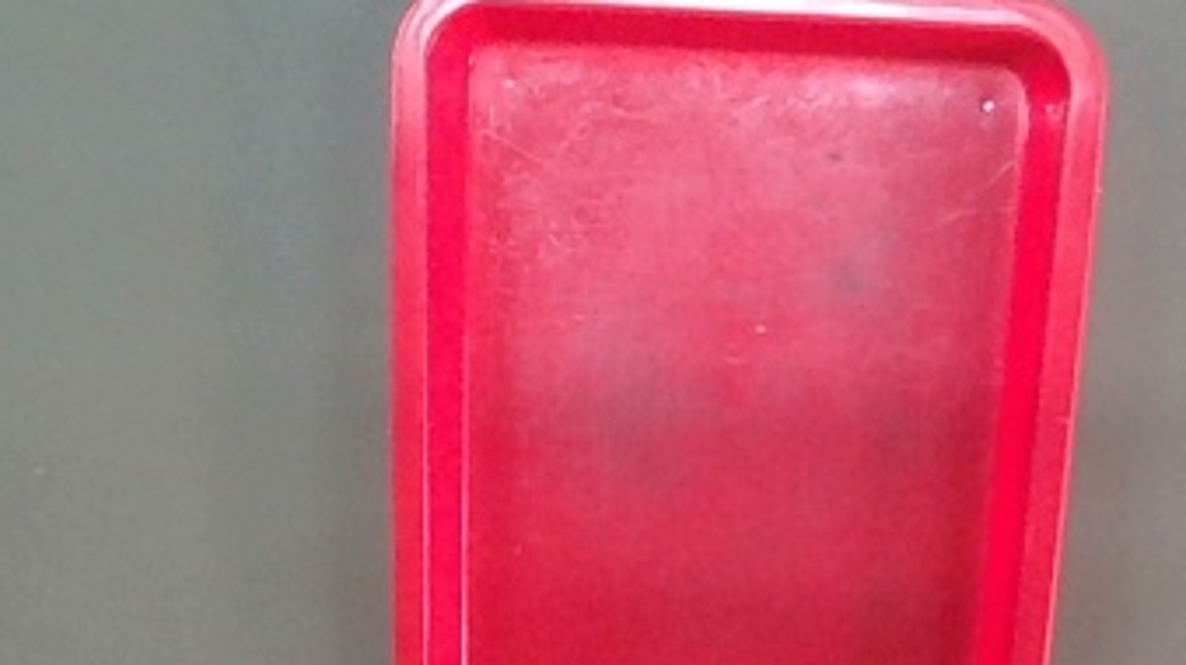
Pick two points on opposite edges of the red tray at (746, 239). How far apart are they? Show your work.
Actual size ≈ 26.4 cm
Edges: (395, 382), (1073, 416)
Size in pixels = √((1073 − 395)² + (416 − 382)²) = 679 px
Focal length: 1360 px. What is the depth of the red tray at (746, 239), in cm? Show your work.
Depth = focal length × actual size ÷ size in pixels = 1360 × 26.4 ÷ 679 = 52.9 cm
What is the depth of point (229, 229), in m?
0.55
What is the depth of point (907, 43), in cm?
51.4
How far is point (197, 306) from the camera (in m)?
0.55
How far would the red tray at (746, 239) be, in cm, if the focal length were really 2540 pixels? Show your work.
Depth = focal length × actual size ÷ size in pixels = 2540 × 26.4 ÷ 679 = 98.8 cm
